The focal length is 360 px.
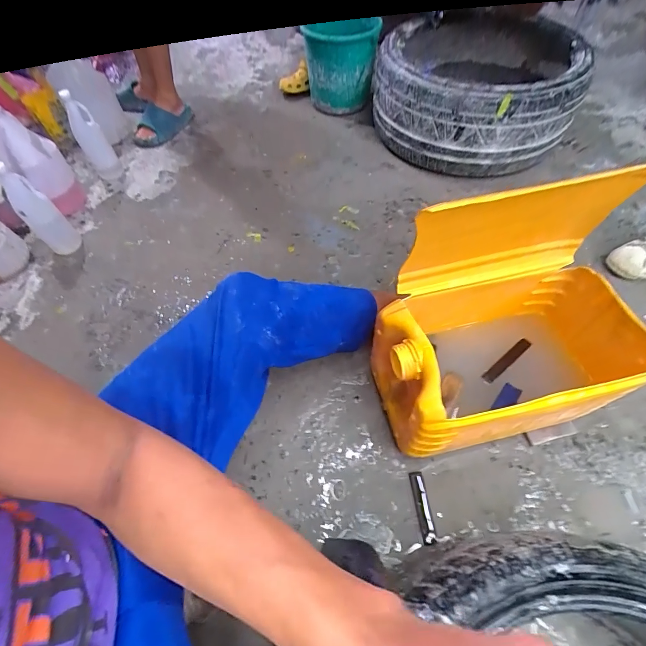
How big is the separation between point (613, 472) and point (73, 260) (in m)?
1.397

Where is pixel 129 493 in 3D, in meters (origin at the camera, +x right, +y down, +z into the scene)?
(-0.139, 0.123, 0.256)

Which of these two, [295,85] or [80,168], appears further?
[295,85]

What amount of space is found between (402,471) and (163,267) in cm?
81.8

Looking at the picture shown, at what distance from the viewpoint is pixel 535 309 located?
0.757 meters

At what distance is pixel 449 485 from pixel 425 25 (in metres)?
1.392

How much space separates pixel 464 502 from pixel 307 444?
314 mm

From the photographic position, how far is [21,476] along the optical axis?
21.1 centimetres

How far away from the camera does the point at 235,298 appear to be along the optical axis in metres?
0.515

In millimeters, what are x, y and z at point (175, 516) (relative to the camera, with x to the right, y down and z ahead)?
(-102, 133, 246)

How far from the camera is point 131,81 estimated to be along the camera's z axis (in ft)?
4.639

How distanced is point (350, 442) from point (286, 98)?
4.657 feet

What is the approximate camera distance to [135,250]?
1034 millimetres

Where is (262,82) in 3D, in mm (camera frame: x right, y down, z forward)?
(-249, -996, 1474)

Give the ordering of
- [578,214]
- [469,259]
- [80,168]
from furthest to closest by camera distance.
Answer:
[80,168] > [469,259] > [578,214]

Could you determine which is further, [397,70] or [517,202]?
[397,70]

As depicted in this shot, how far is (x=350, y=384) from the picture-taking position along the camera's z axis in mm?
790

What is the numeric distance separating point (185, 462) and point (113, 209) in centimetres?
114.9

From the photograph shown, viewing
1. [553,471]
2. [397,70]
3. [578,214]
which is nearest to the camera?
[578,214]

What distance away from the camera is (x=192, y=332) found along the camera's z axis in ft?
1.654

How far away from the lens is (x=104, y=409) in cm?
27.1

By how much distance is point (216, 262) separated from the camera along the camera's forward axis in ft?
3.301

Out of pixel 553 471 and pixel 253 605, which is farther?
pixel 553 471
